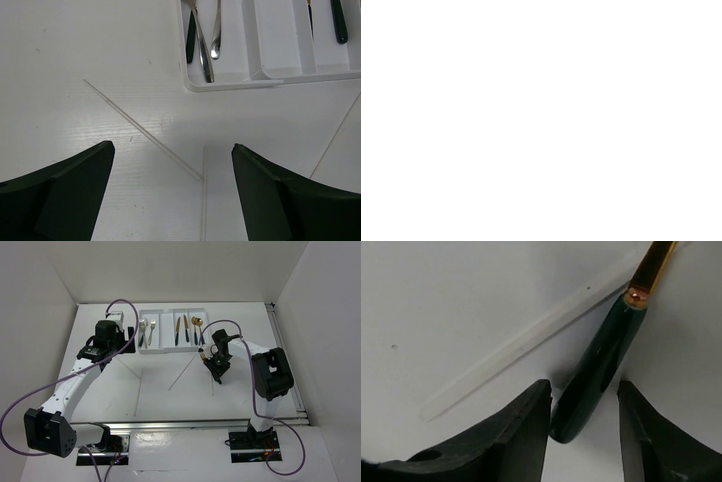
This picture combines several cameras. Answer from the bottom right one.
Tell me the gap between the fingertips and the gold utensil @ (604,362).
0.9 in
